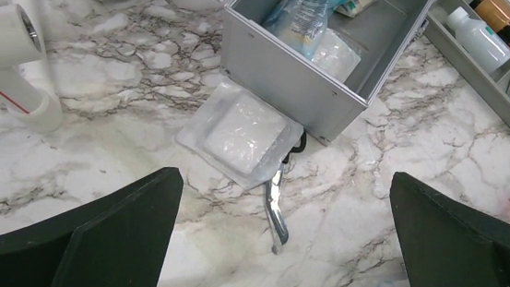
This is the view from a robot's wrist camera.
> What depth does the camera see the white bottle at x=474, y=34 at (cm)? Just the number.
49
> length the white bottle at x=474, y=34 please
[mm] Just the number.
99
